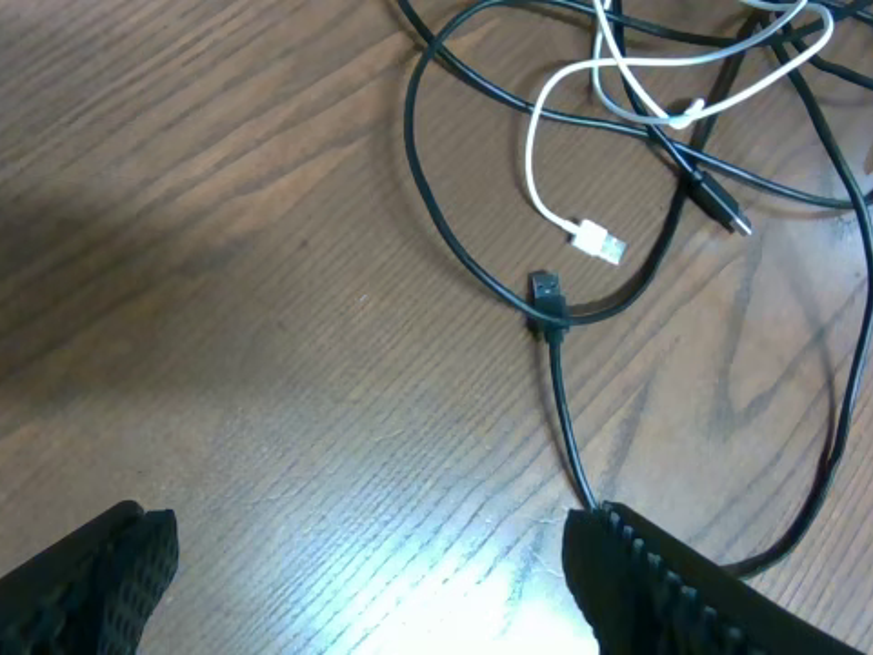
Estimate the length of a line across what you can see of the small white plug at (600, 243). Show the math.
Actual span ≈ 2.7 cm
Endpoints: (576, 231), (622, 254)
Span in pixels = √((622 - 576)² + (254 - 231)²) = 51 px
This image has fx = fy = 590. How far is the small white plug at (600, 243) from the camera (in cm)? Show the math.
Distance from the camera = focal length × actual span / span in pixels = 590 × 2.7 / 51 = 31.2 cm
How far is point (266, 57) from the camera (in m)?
0.276
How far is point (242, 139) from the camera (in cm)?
26.7
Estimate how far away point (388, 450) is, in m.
0.257
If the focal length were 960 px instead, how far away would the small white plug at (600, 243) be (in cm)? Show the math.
Distance from the camera = focal length × actual span / span in pixels = 960 × 2.7 / 51 = 50.8 cm
